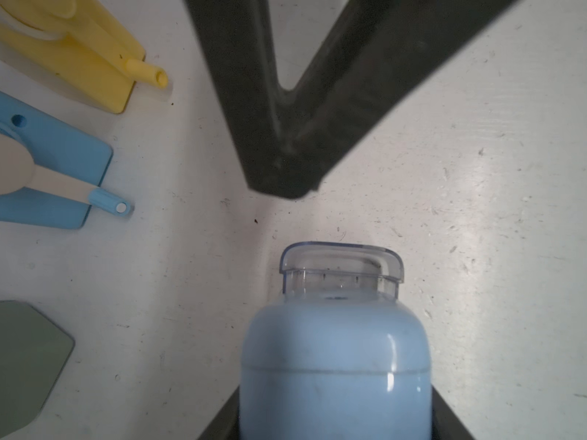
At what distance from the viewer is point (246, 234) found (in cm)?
15.8

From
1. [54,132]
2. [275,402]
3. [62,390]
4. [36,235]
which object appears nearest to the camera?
[275,402]

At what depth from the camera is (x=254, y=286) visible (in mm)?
152

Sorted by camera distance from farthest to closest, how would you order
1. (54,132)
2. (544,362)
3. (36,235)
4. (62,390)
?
1. (36,235)
2. (62,390)
3. (54,132)
4. (544,362)

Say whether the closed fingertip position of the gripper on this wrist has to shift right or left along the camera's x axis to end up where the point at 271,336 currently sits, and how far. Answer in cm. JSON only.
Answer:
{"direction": "left", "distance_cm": 1.7}

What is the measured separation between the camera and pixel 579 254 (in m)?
0.112

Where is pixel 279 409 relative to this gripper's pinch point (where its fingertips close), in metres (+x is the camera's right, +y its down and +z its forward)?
(-0.015, -0.011, -0.030)

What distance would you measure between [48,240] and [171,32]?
0.160 meters

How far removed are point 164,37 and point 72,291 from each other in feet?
0.573

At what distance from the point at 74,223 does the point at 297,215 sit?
14.7 cm

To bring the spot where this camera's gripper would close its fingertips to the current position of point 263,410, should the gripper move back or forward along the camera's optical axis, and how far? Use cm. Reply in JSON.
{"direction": "back", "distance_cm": 2.8}

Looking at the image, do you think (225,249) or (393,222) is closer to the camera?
(393,222)

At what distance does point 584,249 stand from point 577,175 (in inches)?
1.48

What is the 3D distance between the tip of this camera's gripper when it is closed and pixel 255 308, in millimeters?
68

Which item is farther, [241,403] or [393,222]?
[393,222]

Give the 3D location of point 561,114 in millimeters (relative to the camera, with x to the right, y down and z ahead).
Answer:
(148, -56, 123)

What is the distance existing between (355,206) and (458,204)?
0.187 ft

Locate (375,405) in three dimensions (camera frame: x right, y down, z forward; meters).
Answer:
(0.020, 0.043, 0.057)

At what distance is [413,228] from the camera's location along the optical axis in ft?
0.440

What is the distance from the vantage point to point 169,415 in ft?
0.507

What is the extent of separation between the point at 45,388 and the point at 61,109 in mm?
177

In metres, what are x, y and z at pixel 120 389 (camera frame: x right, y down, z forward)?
(-0.109, 0.101, 0.165)

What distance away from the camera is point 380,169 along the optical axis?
0.143m

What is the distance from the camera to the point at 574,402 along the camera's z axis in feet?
0.340

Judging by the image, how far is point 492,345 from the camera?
0.116m

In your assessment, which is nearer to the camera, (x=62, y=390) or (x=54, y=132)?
(x=54, y=132)

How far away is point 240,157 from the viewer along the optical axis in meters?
0.070
